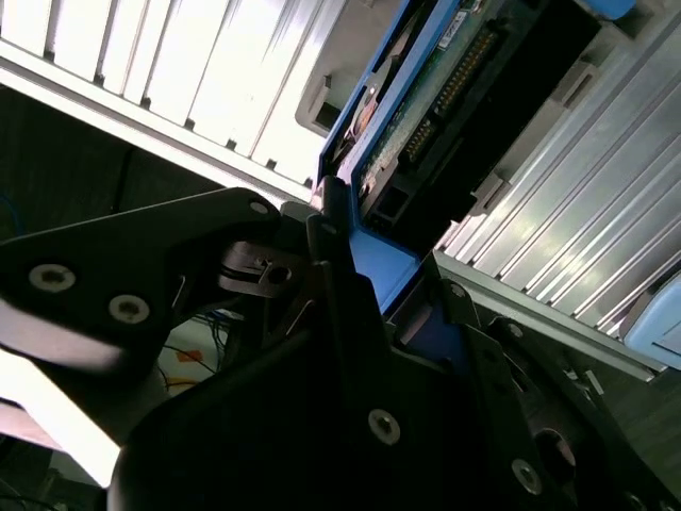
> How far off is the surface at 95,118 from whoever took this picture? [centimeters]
The surface at 95,118 sits about 36.8 centimeters away.
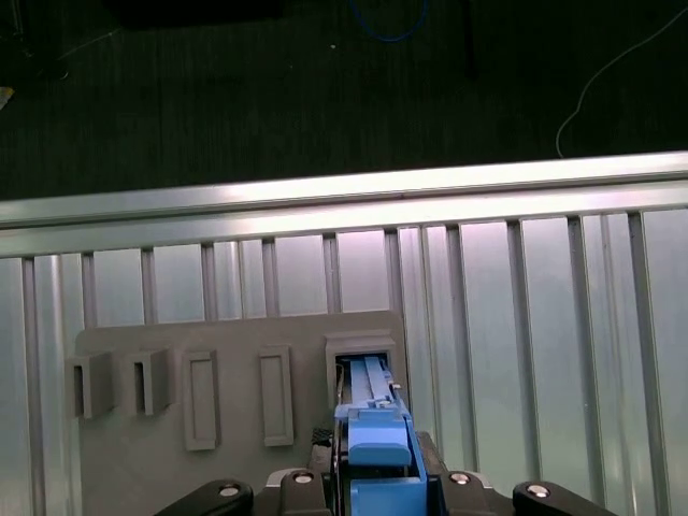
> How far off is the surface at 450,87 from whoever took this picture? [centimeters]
The surface at 450,87 sits about 110.9 centimeters away.
